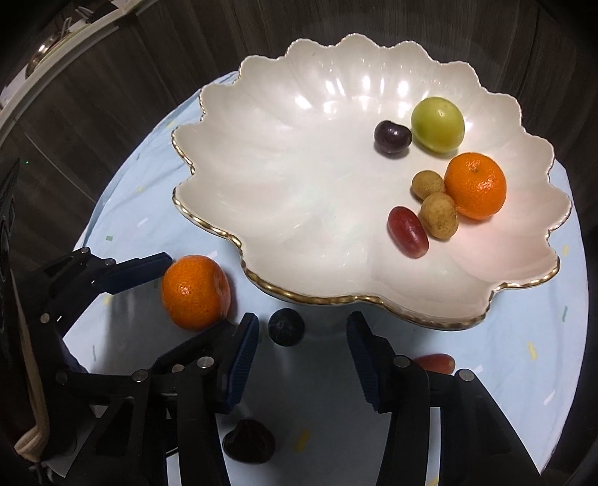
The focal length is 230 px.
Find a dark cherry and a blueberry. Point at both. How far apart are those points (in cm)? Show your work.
Dark cherry: at (249, 441), depth ≈ 8.9 cm
Blueberry: at (286, 327), depth ≈ 12.2 cm
Gap in the image plane ≈ 6.1 cm
Depth gap = 12.2 − 8.9 = 3.3 cm
Distance = √(gap in the image plane² + depth gap²) = √(6.1² + 3.3²) = 6.9 cm
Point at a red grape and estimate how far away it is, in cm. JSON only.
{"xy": [435, 363], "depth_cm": 9.9}
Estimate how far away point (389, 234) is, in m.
0.138
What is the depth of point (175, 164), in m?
0.202
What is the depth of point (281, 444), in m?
0.103
